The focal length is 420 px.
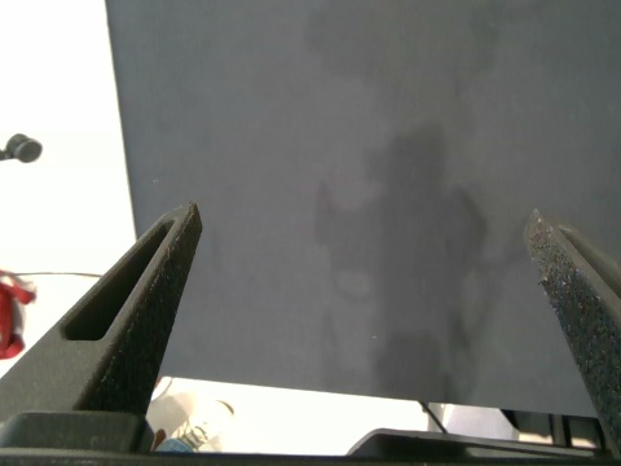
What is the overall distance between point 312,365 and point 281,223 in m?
0.135

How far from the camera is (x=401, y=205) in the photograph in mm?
334

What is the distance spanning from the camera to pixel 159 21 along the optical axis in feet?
1.130

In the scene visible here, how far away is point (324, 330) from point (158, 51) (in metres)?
0.275

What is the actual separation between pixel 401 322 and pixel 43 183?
1.357 m

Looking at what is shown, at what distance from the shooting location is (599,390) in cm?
8.6

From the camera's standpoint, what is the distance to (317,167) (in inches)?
13.49

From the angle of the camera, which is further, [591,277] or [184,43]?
[184,43]

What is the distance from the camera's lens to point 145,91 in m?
0.361

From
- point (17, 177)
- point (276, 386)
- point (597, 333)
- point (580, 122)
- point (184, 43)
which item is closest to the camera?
point (597, 333)

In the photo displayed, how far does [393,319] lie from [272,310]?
10.9 centimetres

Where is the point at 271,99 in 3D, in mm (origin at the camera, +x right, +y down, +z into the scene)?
(-31, -107, 338)

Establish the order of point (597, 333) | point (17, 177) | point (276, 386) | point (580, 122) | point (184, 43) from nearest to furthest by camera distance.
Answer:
point (597, 333), point (580, 122), point (184, 43), point (276, 386), point (17, 177)

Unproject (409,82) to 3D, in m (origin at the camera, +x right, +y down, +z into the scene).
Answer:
(0.075, -0.113, 0.311)

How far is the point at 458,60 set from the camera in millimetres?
300

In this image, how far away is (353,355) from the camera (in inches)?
14.70

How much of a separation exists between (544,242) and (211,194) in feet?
0.981

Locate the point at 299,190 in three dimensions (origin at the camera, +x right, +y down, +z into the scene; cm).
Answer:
(-0.9, -3.5, 35.1)

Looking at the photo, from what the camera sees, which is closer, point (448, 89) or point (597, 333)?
point (597, 333)

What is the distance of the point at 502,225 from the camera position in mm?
319

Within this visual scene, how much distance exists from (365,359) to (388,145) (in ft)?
0.613

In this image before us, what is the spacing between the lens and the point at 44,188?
1.340 meters

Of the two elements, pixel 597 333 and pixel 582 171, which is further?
pixel 582 171
